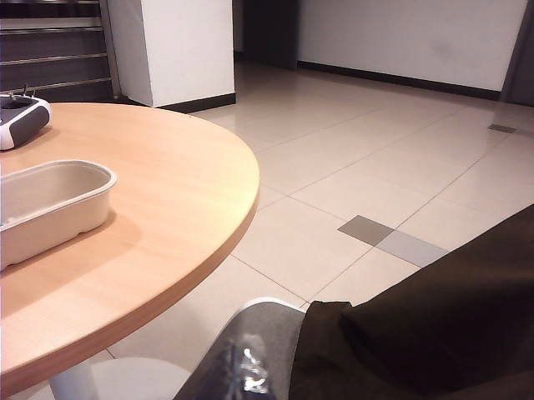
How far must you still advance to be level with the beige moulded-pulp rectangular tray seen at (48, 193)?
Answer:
31.9 cm in the pointing direction.
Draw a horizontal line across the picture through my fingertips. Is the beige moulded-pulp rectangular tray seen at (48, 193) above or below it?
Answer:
The beige moulded-pulp rectangular tray seen at (48, 193) appears above the fingertips in the picture.
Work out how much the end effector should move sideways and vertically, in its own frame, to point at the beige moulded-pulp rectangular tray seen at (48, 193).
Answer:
You'd move 26.1 cm left and 14.9 cm down.
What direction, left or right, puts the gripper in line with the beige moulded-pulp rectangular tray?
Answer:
Should be left.
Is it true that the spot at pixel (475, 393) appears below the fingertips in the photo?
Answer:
Yes.
